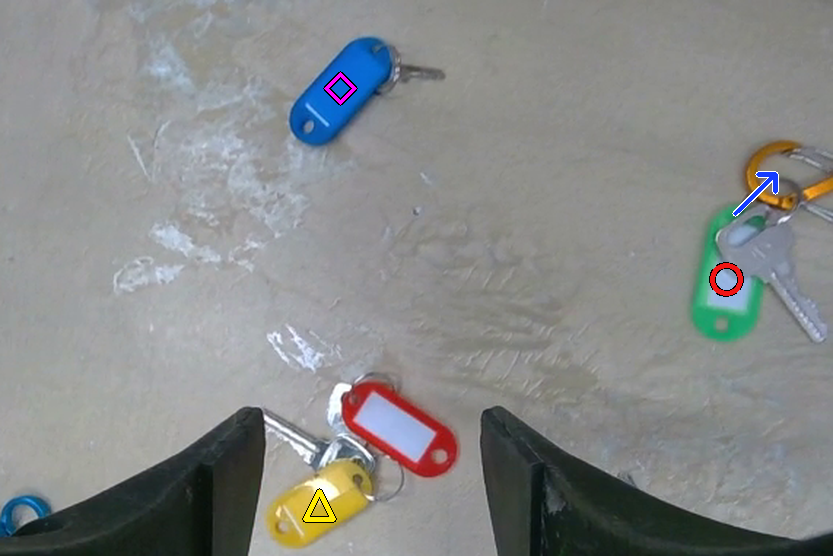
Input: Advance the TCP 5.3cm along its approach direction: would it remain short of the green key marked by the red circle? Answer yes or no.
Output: yes
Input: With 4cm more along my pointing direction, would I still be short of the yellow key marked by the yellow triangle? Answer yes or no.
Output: no
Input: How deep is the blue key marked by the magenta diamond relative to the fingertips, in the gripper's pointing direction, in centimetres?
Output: Around 13.9cm forward.
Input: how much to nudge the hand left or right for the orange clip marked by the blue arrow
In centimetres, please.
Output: Estimate: 14.3cm right.
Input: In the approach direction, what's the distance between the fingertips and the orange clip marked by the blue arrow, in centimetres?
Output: Estimated 9.5cm.
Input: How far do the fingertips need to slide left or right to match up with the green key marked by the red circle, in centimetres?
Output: 12.7cm right to line up with the green key marked by the red circle.
